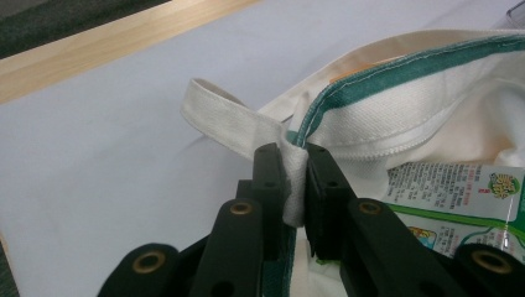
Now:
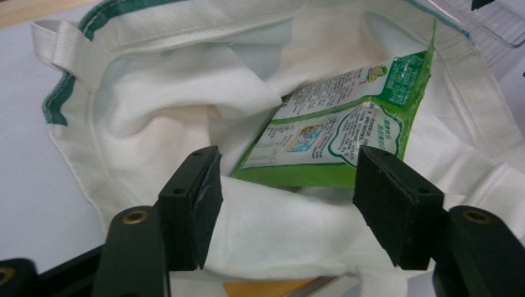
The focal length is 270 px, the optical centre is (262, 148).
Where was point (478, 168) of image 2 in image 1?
out of view
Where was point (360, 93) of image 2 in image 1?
[486, 209]
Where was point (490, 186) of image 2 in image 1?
out of view
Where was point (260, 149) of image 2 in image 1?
hidden
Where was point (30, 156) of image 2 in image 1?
[121, 220]
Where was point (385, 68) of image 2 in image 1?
[517, 182]
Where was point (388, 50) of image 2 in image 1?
[498, 131]
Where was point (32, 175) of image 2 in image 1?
[125, 240]
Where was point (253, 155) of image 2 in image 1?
hidden
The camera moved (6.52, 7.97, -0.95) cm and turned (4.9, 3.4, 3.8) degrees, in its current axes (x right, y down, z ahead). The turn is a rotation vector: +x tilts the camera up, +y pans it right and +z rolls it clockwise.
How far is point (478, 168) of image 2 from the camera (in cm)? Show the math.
Same point in image 1: out of view, so can't triangulate
Depth ~ 18.2 cm
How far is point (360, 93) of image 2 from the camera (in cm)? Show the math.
Same point in image 1: (486, 209)
Lens distortion: small
Without the rotation = (486, 209) rotated by (-4.9, -3.4, -3.8) degrees = (468, 216)
Parallax in y = 216 - 93 = 123 px
Pixels from centre = 216 - 148 = 68 px
Depth = (focal length * move down - pixels from centre * move ahead) / parallax = (270 * 7.97 - 68 * (-0.95)) / 123 = (2151.9 - (-64.6)) / 123 = 2216.5 / 123 = 18.0 cm
